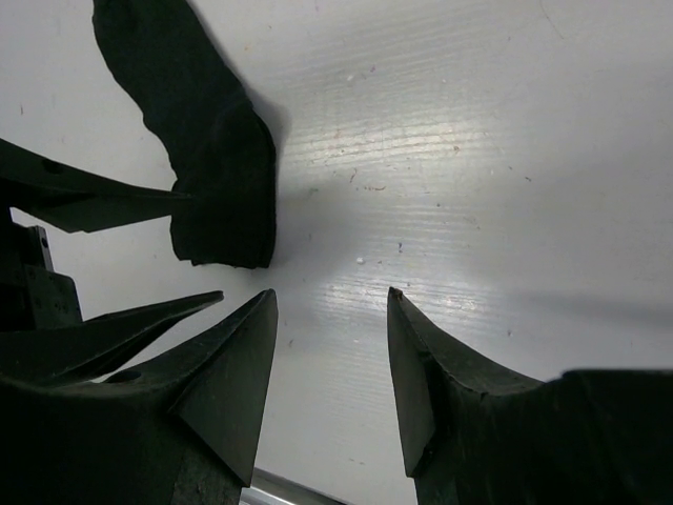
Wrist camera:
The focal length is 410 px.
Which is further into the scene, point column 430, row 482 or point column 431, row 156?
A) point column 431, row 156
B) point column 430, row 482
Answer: A)
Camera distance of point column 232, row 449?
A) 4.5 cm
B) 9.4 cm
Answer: B)
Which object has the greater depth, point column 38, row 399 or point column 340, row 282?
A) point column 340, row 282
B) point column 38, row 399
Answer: A)
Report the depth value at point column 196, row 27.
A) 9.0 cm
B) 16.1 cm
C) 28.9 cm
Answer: C)
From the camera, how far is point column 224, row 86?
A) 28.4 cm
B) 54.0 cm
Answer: A)
